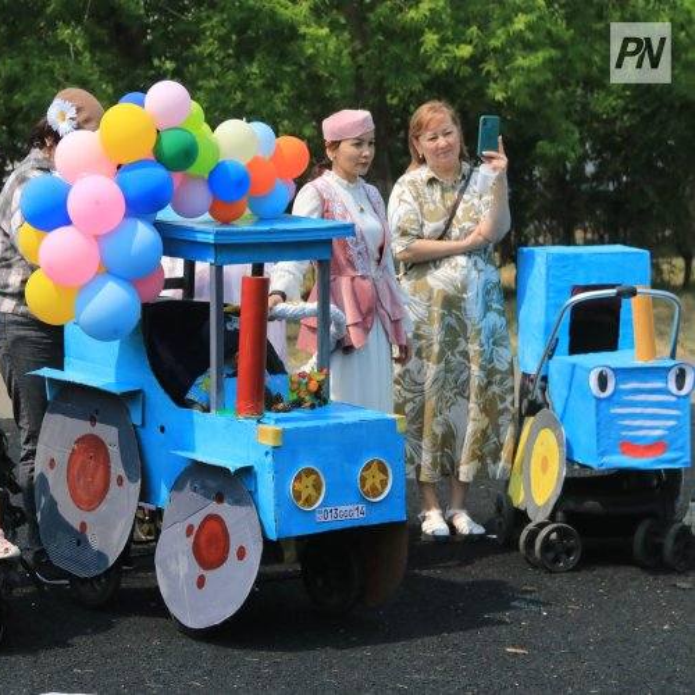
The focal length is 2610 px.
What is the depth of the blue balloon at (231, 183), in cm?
936.6
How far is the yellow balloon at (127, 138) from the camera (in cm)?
906.1
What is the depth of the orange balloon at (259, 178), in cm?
967.4
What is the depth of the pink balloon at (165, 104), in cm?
919.5
